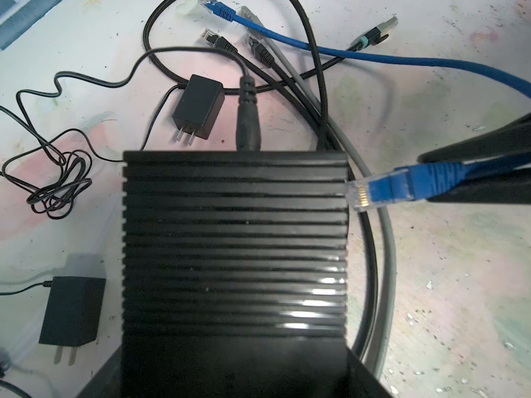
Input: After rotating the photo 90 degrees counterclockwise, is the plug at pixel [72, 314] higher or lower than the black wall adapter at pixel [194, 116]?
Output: lower
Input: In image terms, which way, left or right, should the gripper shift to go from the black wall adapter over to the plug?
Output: left
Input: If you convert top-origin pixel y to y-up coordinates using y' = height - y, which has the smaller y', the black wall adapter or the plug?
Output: the plug
